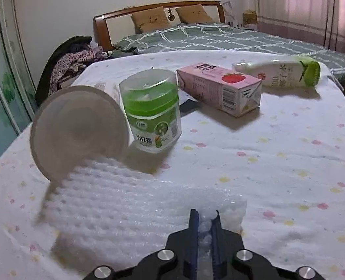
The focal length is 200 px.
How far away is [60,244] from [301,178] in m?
0.215

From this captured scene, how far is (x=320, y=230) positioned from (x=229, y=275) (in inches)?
3.86

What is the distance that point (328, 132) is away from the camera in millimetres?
191

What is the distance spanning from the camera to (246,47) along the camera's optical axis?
55.23 inches

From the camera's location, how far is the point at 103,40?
2.056m

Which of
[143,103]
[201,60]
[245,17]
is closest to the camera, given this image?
[143,103]

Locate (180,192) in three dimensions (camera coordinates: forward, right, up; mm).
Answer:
(135, 5, -35)

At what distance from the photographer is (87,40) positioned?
180.9 cm

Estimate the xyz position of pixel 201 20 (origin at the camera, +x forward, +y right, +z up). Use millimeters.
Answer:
(2370, 327, 1636)

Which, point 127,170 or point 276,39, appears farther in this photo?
point 276,39

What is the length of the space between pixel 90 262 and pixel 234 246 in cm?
10.4

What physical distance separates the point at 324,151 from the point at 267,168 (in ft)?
0.253

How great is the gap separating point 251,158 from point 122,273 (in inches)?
5.90

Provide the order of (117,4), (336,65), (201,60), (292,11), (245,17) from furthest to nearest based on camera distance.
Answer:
(245,17), (292,11), (117,4), (336,65), (201,60)

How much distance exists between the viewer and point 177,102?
0.198 m

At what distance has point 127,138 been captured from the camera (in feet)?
0.628

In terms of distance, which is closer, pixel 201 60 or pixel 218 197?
pixel 218 197

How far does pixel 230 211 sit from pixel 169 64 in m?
0.386

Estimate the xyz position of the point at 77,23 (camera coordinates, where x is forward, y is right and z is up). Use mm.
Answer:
(1853, -1148, 1376)

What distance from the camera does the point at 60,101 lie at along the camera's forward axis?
0.155 meters

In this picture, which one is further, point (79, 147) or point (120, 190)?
point (79, 147)

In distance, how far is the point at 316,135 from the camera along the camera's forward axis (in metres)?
0.192

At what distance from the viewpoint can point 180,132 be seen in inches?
8.63
